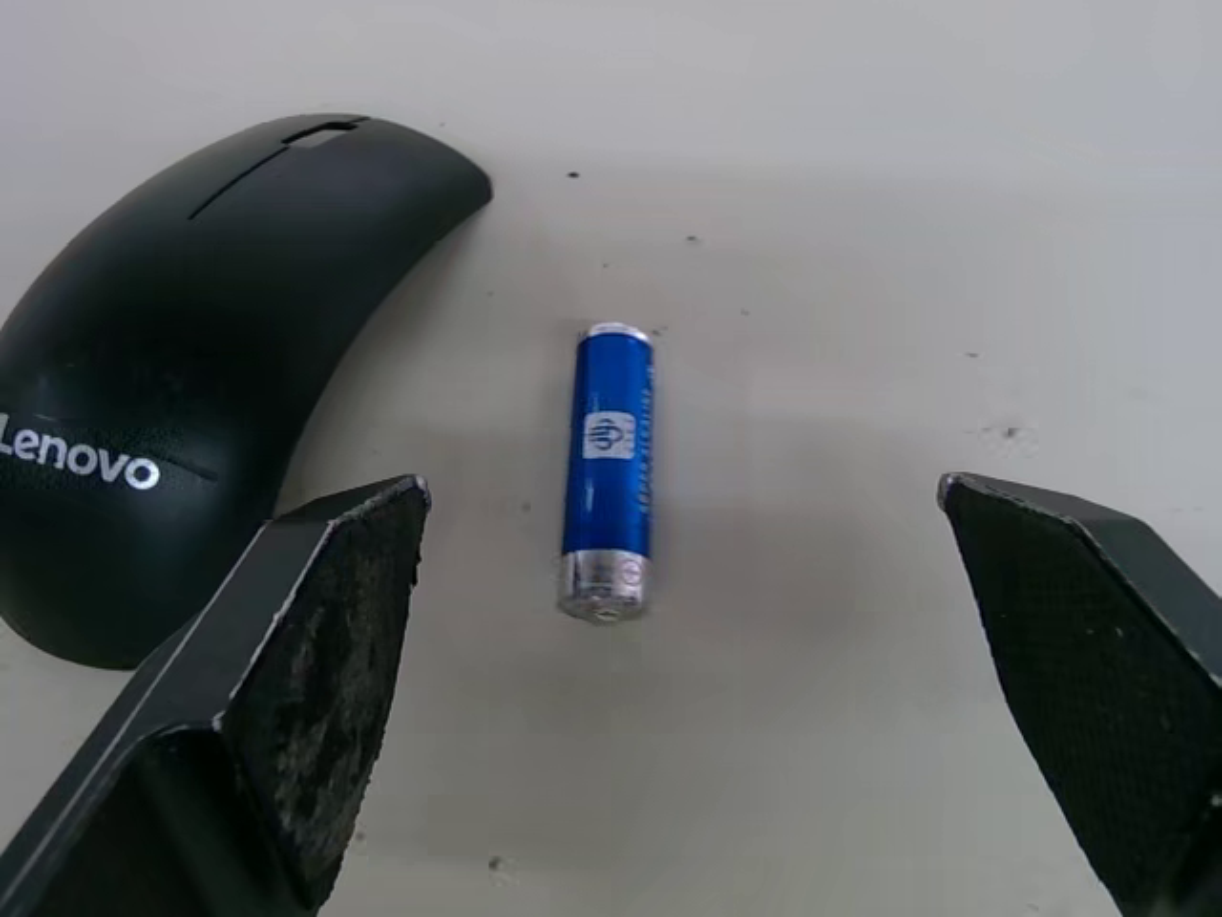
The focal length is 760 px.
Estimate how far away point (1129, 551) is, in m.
0.07
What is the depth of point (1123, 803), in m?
0.07
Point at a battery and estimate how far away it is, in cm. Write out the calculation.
Location: (611, 470)
Endpoints: (567, 470), (651, 475)
Apparent size = √((651 − 567)² + (475 − 470)²) = 84 px
Real size ≈ 1.4 cm
Distance = focal length × real size / apparent size = 760 × 1.4 / 84 = 12.7 cm
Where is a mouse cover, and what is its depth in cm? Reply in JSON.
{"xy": [182, 363], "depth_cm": 11.1}
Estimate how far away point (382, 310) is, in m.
0.14
